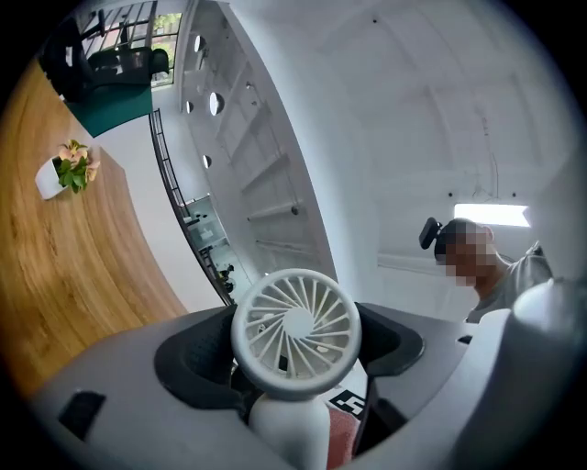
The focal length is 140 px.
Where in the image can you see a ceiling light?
(490, 216)

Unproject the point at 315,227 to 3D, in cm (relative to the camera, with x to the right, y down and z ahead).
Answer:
(27.8, -12.3, 165.8)

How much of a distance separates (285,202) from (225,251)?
368.6cm

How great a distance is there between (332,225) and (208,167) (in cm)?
573.9

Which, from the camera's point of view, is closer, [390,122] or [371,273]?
[390,122]

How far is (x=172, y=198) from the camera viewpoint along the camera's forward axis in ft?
2.216

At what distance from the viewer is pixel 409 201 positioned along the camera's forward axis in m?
1.841

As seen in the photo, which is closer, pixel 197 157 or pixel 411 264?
pixel 411 264

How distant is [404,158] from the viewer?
1.649 m

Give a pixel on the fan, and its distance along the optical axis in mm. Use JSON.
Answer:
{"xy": [295, 332], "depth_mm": 80}

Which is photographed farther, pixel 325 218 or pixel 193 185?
pixel 193 185

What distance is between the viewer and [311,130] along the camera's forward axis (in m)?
1.364

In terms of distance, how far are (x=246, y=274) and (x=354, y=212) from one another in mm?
5916

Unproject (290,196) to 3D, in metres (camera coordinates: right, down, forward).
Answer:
(-0.078, -1.146, 3.824)

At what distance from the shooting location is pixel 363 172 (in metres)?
2.115

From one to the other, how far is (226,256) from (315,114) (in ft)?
19.777

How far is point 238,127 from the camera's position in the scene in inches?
150.72

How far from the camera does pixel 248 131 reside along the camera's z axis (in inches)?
147.38

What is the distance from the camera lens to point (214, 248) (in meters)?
5.525
